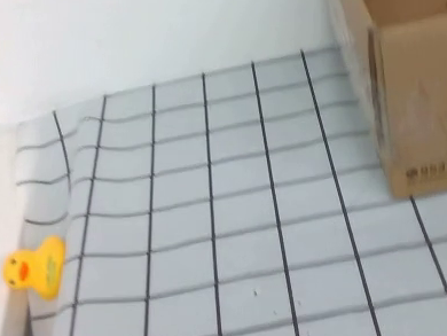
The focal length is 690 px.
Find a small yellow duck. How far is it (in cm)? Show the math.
Pixel: (34, 271)
Opposite edges: (5, 260), (62, 270)
Size in pixels = sqrt((62 - 5)^2 + (270 - 260)^2) = 58 px
Real size ≈ 4.4 cm
Distance from the camera = focal length * real size / size in pixels = 690 * 4.4 / 58 = 52.3 cm
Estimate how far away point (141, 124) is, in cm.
63.4
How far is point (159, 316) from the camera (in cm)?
46.8
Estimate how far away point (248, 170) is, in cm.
55.9
